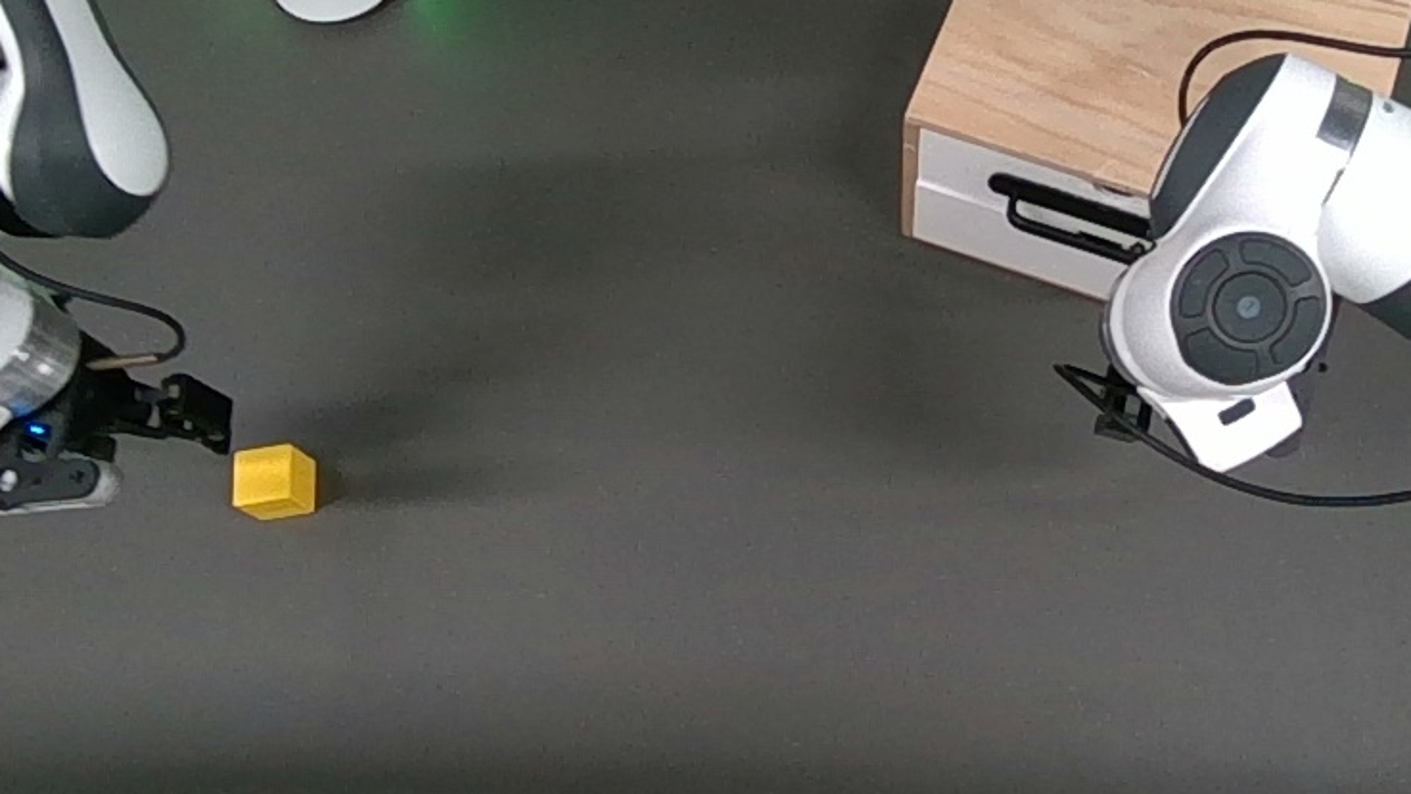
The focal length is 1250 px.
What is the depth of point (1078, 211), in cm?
98.1
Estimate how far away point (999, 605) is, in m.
1.038
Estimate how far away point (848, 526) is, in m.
1.065
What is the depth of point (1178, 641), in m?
1.019
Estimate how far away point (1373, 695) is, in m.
0.995
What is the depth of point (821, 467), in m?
1.084
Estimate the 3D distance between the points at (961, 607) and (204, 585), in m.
0.642
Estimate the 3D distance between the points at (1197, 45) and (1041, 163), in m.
0.156
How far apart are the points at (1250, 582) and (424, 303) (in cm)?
76.7
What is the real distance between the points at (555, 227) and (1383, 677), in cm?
81.4
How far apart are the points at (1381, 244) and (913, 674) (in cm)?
56.3
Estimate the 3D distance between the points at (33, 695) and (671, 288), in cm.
63.1
